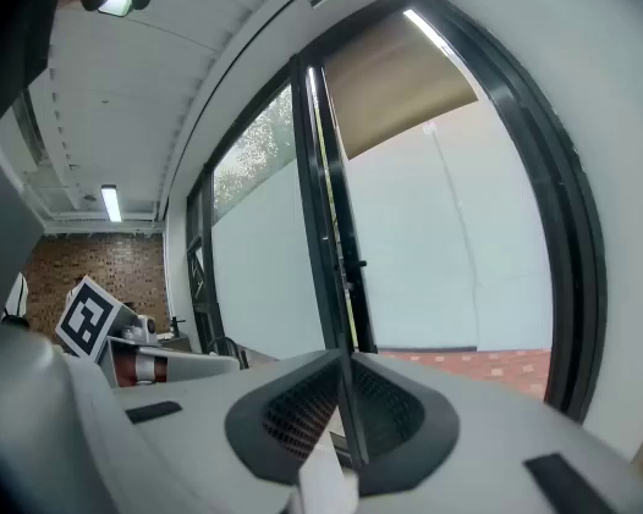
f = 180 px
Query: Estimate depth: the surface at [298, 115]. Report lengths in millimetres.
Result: 756 mm
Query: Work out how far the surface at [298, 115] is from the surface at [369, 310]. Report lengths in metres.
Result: 0.94 m
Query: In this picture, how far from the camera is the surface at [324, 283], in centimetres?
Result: 71 cm
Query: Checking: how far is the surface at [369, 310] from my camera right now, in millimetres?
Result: 667 mm
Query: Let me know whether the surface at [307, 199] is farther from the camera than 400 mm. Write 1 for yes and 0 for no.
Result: 1
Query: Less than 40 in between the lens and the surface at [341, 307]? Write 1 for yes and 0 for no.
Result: 1
